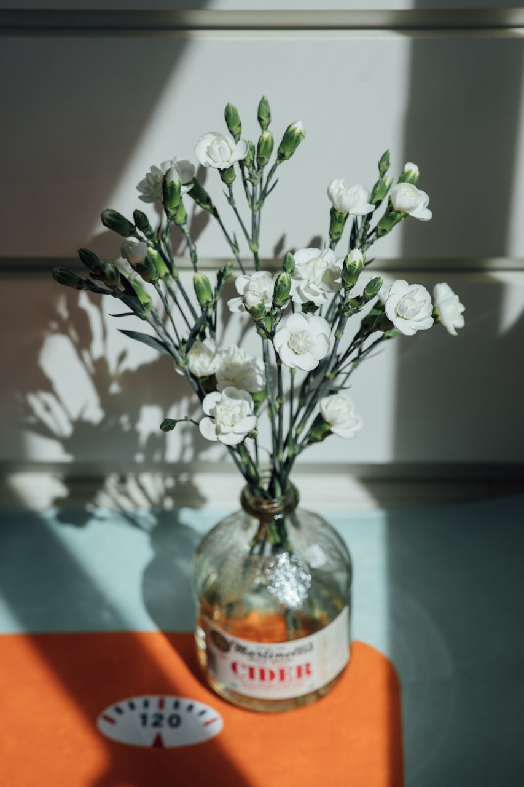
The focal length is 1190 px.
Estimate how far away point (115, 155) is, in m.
0.83
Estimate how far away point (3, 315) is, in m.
0.89
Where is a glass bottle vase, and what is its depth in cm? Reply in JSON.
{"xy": [271, 604], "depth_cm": 79.0}
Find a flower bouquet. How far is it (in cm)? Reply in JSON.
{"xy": [279, 385], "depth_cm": 68.2}
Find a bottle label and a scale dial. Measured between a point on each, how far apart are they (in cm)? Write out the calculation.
Bottle label: pixel (277, 660), depth ≈ 76.8 cm
Scale dial: pixel (160, 721), depth ≈ 80.3 cm
Gap across the image ≈ 9.3 cm
Depth gap = 80.3 - 76.8 = 3.5 cm
Total distance = sqrt(gap across the image^2 + depth gap^2) = sqrt(9.3^2 + 3.5^2) = 9.9 cm
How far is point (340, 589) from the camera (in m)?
0.80
